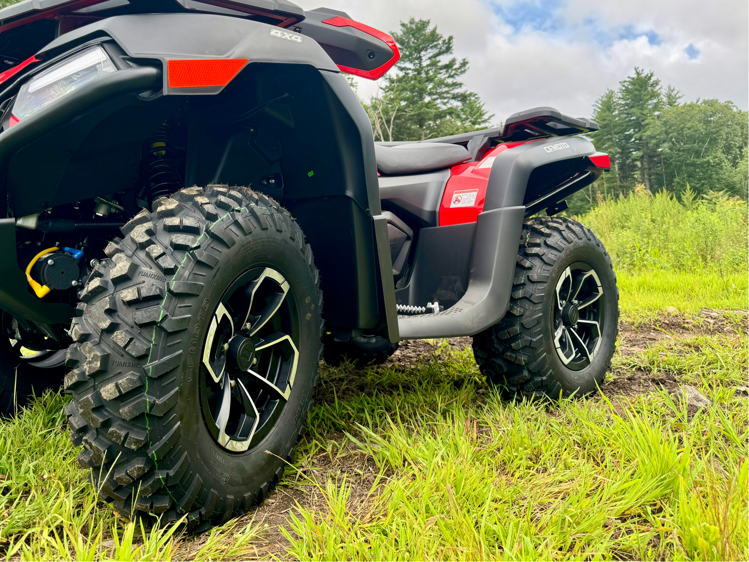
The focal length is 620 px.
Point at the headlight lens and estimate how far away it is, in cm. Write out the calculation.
Location: (61, 81)
Opposite edges: (12, 109), (107, 55)
Span in the image = √((107 - 12)² + (109 - 55)²) = 109 px
True span ≈ 21.2 cm
Distance from the camera = focal length · true span / span in the image = 620 · 21.2 / 109 = 120.6 cm
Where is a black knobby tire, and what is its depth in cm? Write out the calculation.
Location: (169, 356)
Opposite edges: (153, 515), (221, 188)
Span in the image = √((221 - 153)² + (515 - 188)²) = 334 px
True span ≈ 63.8 cm
Distance from the camera = focal length · true span / span in the image = 620 · 63.8 / 334 = 118.4 cm
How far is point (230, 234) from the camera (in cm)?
126.2
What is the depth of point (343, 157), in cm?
150.3
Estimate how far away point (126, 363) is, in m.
1.128
